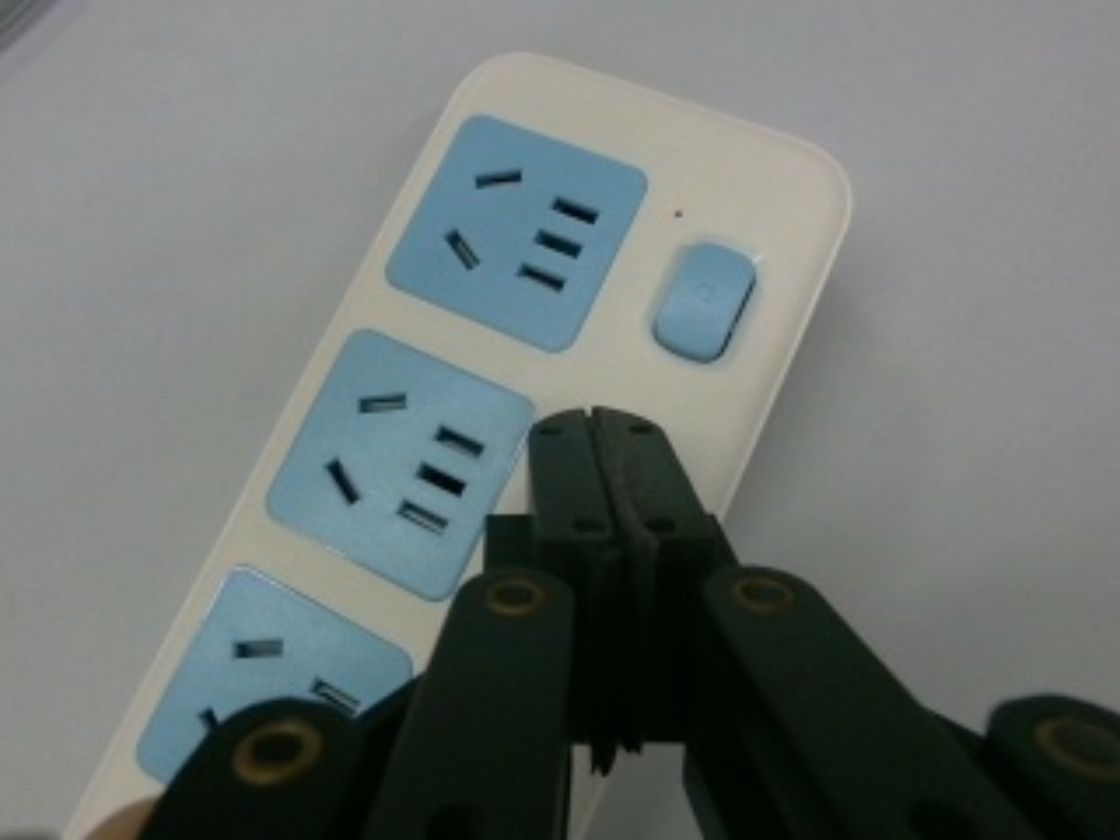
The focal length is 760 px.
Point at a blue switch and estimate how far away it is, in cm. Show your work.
Location: (705, 295)
Edges: (676, 353), (728, 249)
Size in the image = sqrt((728 - 676)^2 + (353 - 249)^2) = 116 px
True size: about 1.8 cm
Distance = focal length * true size / size in the image = 760 * 1.8 / 116 = 11.8 cm
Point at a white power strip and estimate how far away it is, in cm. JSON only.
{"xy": [628, 316], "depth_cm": 11.9}
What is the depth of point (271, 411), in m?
0.16
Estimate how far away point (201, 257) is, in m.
0.17
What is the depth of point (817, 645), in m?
0.06
